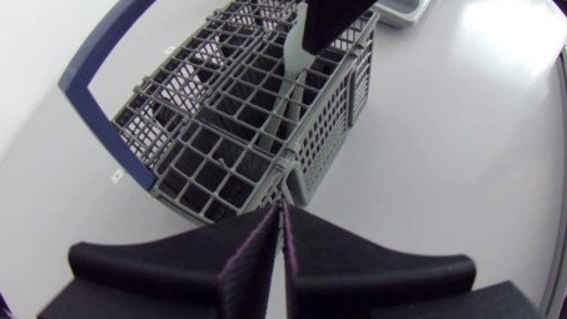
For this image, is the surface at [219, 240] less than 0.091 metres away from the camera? yes
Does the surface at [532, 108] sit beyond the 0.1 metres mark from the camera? yes
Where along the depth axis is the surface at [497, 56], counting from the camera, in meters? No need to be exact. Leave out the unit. 0.32
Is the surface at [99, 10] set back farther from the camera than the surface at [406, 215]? yes
